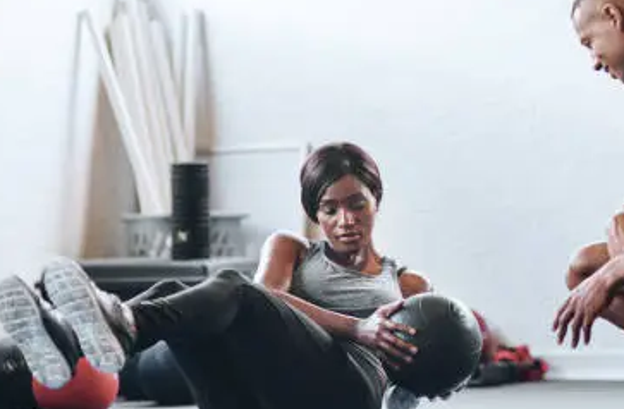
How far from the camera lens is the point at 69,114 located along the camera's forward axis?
25.3ft

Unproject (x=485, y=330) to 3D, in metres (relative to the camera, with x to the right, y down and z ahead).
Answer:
(0.71, 0.52, 7.30)

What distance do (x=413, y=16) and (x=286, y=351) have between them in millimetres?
4157

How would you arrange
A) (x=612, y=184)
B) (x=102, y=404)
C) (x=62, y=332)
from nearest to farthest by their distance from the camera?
(x=62, y=332)
(x=102, y=404)
(x=612, y=184)

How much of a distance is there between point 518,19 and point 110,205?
6.57 ft

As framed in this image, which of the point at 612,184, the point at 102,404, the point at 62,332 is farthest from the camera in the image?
the point at 612,184

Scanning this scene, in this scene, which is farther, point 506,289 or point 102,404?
point 506,289

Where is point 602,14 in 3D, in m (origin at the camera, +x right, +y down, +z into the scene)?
(0.62, -0.40, 3.75)

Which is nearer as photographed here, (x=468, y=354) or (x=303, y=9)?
(x=468, y=354)

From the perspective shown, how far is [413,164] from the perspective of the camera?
7.72 meters

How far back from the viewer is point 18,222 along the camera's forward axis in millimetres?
7403

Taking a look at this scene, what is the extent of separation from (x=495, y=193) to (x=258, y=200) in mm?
1111

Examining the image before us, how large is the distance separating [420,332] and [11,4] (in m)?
4.01

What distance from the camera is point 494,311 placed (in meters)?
7.57

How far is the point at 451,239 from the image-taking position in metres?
7.68

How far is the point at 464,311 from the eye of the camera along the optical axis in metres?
3.88

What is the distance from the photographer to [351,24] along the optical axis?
25.7 feet

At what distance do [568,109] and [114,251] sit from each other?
212 centimetres

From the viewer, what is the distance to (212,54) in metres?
8.12

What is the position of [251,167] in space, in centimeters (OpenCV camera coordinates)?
(-27, -17, 805)

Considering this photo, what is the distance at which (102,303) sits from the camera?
334cm

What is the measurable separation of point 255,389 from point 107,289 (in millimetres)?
3510
